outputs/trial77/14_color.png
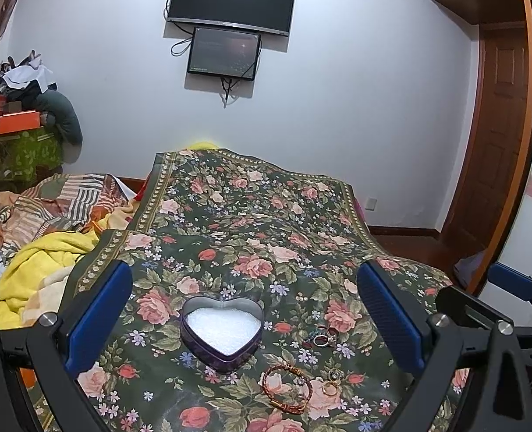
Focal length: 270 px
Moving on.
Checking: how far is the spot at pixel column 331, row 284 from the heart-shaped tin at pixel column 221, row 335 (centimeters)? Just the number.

20.3

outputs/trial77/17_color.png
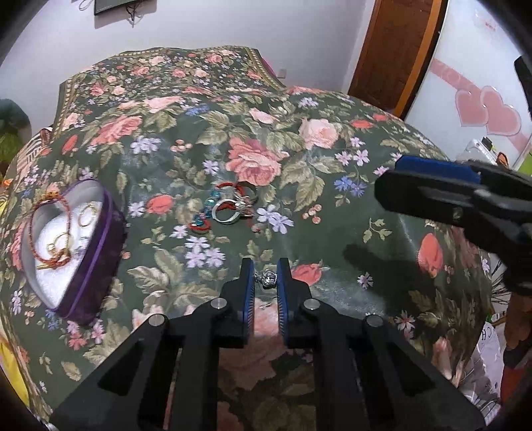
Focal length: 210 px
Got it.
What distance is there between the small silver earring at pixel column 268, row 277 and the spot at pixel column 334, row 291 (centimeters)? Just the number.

4.3

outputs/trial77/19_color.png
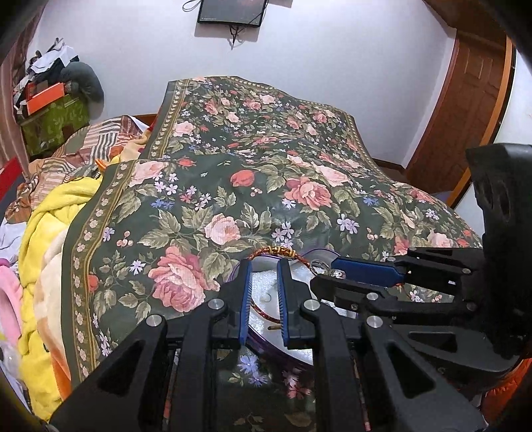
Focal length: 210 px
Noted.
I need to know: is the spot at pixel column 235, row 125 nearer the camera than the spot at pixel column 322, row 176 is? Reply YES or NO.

NO

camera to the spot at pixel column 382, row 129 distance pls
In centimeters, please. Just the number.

164.3

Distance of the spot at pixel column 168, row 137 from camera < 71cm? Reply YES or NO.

YES

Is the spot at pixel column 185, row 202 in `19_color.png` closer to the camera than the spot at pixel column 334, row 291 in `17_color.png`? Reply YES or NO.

NO

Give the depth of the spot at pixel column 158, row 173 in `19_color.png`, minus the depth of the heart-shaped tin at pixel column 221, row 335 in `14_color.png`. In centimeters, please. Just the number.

-6.2

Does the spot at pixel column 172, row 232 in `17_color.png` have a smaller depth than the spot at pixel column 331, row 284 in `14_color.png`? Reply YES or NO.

YES

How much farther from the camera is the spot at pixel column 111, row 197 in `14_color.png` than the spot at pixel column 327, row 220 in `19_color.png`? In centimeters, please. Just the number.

76.0

